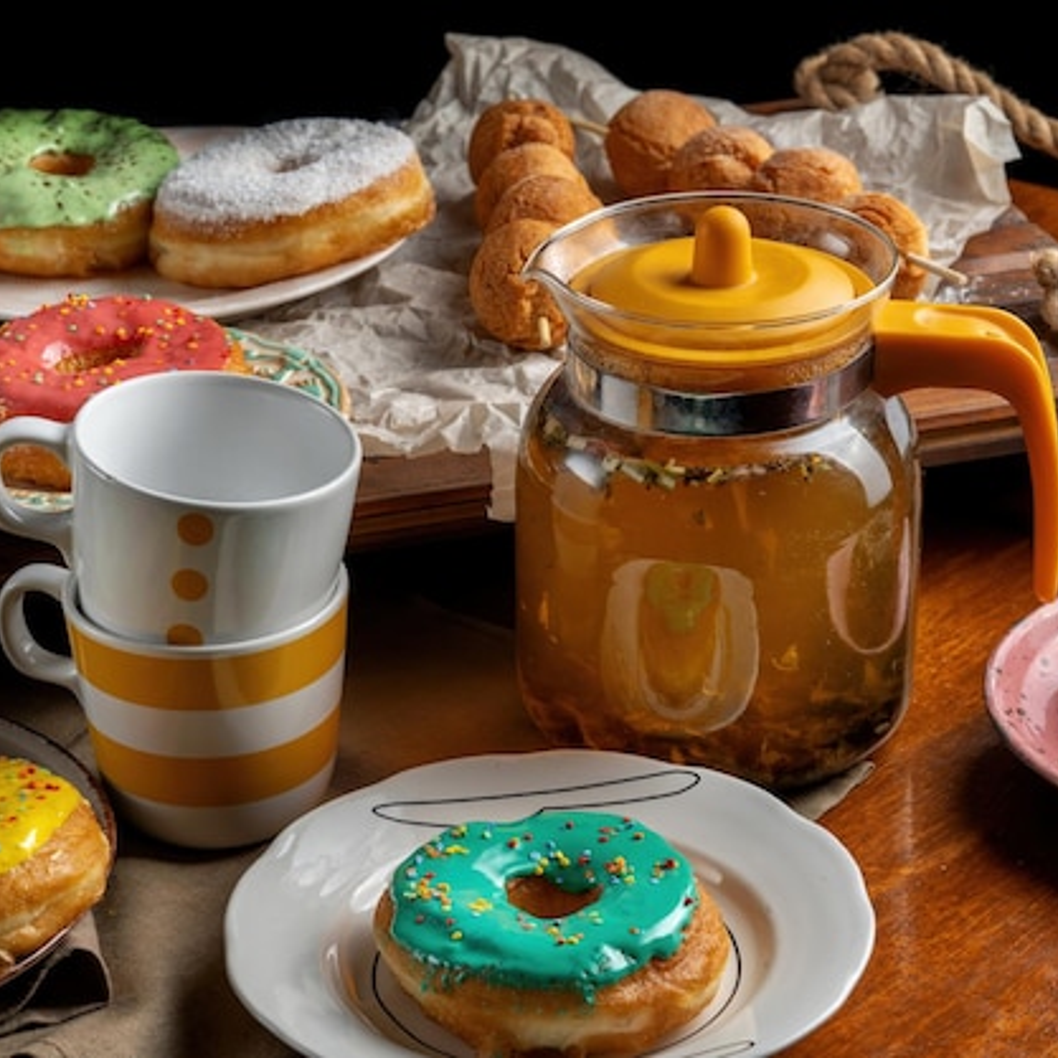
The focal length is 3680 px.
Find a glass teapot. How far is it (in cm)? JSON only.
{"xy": [744, 483], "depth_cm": 121.1}
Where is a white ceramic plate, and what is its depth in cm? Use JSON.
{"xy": [29, 295], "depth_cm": 149.4}
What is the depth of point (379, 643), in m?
1.359
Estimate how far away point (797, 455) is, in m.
1.216
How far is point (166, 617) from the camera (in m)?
1.203
